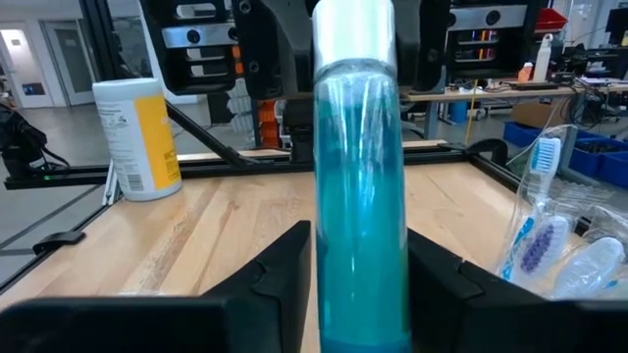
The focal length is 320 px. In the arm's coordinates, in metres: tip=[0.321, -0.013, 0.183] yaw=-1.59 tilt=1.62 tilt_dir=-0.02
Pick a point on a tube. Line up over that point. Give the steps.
Tube: pixel (360, 186)
Where the gripper would land: (346, 231)
Offset right in the image ≈ 0.001 m
Offset up in the image ≈ -0.026 m (as if seen from straight overhead; perspective puts the point's pixel above the landing spot)
Image right, in the arm's axes = (cos(yaw), sin(yaw)) = (cos(-1.59), sin(-1.59)) = (-0.019, -1.000)
Image up, in the arm's axes = (-sin(yaw), cos(yaw)) = (1.000, -0.019)
Move = offset right × image right + offset up × image up = 0.001 × (-0.019, -1.000) + (-0.026) × (1.000, -0.019) = (-0.026, -0.001) m
Goal = tip + move = (0.321, -0.013) + (-0.026, -0.001) = (0.295, -0.014) m
Distance to move = √((-0.026)² + (-0.001)²) = 0.026 m
Lined up already (within 0.02 m)? 0.026 ≥ 0.02, so no
